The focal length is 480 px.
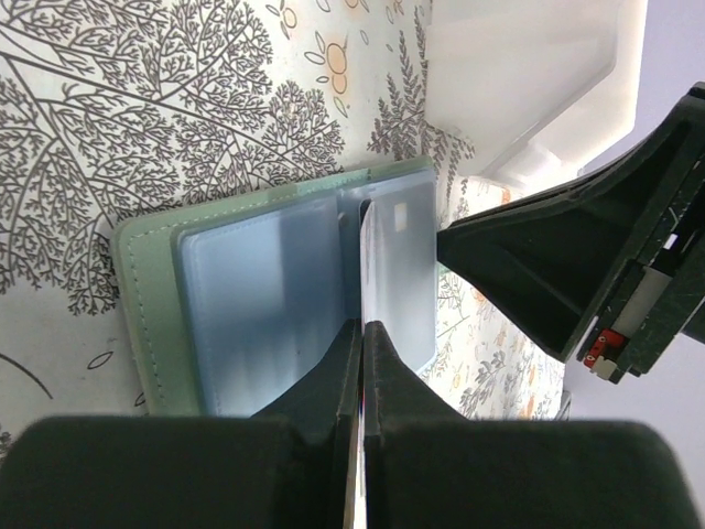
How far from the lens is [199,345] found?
0.397ft

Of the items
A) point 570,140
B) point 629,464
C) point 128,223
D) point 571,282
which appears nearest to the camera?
point 629,464

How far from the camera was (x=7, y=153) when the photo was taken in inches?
3.43

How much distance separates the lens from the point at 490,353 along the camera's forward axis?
0.347m

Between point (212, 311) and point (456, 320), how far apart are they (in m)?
0.189

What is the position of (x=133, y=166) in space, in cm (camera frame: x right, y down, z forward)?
(-4.9, -2.2, 10.7)

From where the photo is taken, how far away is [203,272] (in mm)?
119

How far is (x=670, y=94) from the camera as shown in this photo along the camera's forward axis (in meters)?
0.593

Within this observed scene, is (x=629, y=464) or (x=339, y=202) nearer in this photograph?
(x=629, y=464)

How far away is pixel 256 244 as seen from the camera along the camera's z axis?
13.1cm

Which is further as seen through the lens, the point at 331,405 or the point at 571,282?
the point at 571,282

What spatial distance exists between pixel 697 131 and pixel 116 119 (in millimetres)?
150

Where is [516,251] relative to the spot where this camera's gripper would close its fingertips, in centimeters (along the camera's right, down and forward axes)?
(6.3, -2.5, 4.2)

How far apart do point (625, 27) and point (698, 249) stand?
178mm

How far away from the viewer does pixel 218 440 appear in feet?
0.109

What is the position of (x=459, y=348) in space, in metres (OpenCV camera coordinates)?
(0.067, 0.053, 0.292)

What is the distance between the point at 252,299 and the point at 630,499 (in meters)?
0.114

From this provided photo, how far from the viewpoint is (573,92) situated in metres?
0.174

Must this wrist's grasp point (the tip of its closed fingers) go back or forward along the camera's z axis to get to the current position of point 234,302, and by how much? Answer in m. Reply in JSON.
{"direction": "back", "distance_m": 0.021}

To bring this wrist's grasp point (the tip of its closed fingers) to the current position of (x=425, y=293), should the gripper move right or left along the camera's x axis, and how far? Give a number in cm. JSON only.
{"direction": "right", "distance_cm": 3.0}

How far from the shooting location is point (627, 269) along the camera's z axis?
155 millimetres

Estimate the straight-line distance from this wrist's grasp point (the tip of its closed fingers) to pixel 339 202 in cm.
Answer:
4.5

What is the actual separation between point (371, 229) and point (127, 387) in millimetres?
98

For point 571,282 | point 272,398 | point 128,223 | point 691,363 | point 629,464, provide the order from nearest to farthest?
point 629,464
point 128,223
point 272,398
point 571,282
point 691,363

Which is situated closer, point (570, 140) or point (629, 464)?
point (629, 464)

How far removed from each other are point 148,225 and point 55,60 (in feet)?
0.118

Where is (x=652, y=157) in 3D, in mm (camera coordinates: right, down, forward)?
(91, -33, 140)
